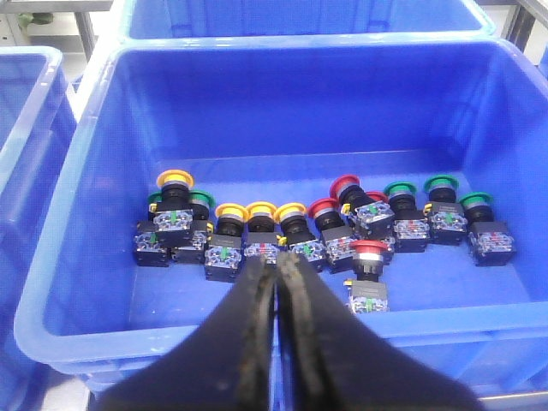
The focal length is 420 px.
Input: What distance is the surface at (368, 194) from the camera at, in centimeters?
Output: Roughly 47.1 centimetres from the viewpoint.
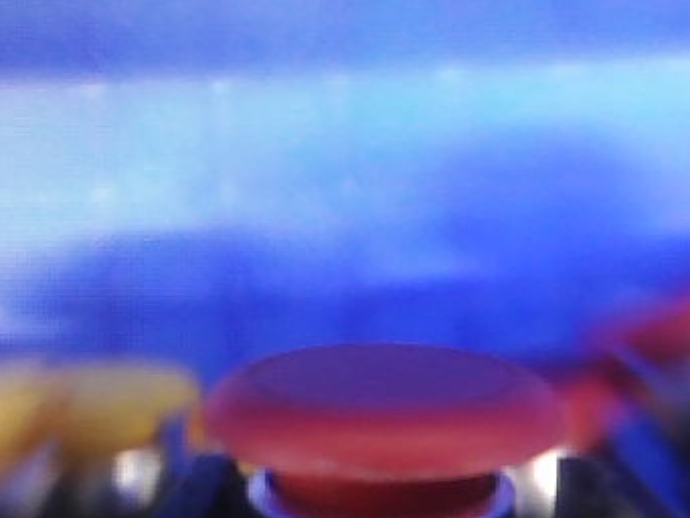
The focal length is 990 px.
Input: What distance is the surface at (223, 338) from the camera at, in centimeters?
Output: Roughly 20.1 centimetres from the viewpoint.
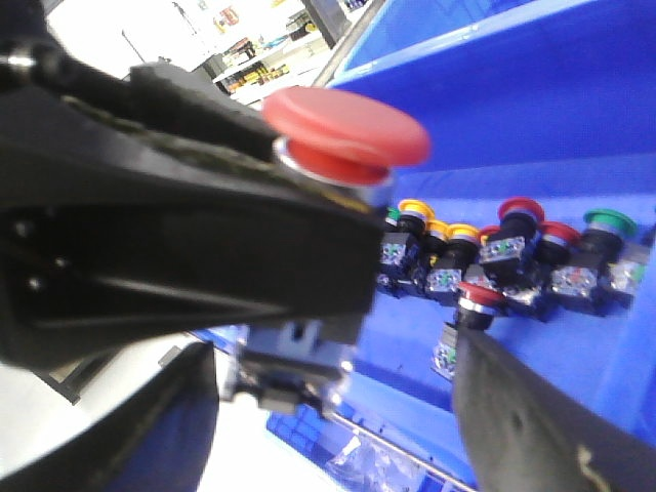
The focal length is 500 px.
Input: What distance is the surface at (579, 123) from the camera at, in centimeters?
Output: Roughly 44.7 centimetres from the viewpoint.
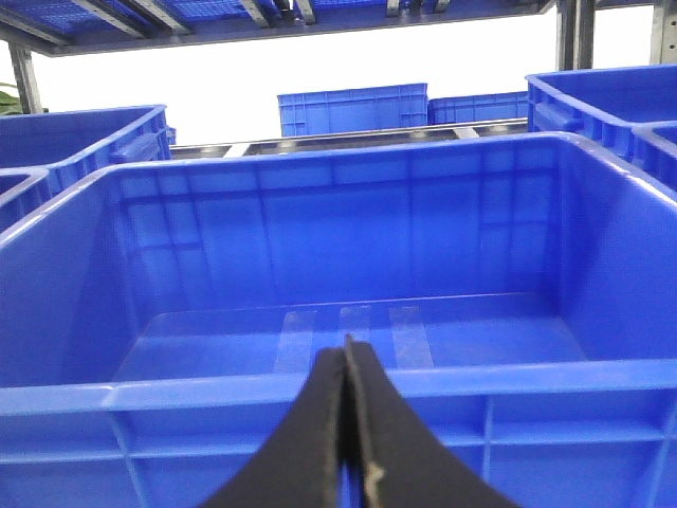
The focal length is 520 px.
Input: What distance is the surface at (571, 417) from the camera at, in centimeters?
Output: Roughly 19.4 centimetres from the viewpoint.
